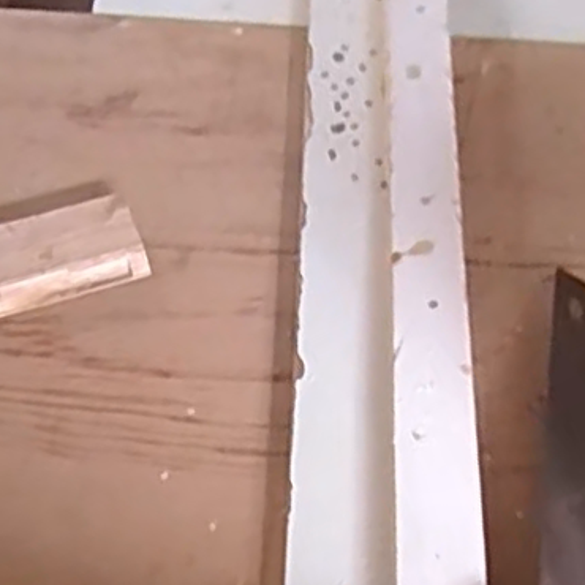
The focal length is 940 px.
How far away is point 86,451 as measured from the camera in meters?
0.626

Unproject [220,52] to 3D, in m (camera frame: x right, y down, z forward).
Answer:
(-0.064, -0.209, 0.839)

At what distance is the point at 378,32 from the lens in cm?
83.2

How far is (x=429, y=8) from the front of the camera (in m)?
0.822

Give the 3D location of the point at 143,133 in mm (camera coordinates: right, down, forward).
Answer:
(-124, -132, 786)

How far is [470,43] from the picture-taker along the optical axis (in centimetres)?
86.7

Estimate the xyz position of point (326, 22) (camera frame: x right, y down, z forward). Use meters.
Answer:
(0.029, -0.235, 0.845)

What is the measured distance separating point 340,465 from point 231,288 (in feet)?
0.554

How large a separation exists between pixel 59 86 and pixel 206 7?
16.2cm

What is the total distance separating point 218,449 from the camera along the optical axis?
0.633m

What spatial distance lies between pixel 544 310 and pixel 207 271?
25.3 centimetres

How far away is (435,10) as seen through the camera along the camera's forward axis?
822 mm

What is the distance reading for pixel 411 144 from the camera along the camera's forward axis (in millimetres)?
752

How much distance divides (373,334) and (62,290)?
0.756 feet

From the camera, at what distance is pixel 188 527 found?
600 millimetres

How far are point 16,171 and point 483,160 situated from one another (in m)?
0.375

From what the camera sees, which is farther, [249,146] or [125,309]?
[249,146]

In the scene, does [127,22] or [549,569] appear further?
[127,22]

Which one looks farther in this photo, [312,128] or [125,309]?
[312,128]

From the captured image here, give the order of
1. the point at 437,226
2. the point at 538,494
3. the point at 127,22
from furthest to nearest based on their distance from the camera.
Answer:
1. the point at 127,22
2. the point at 437,226
3. the point at 538,494

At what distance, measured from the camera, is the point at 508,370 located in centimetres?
67.9

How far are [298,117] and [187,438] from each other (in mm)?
297

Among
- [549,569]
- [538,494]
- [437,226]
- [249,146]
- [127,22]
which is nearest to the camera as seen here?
[549,569]
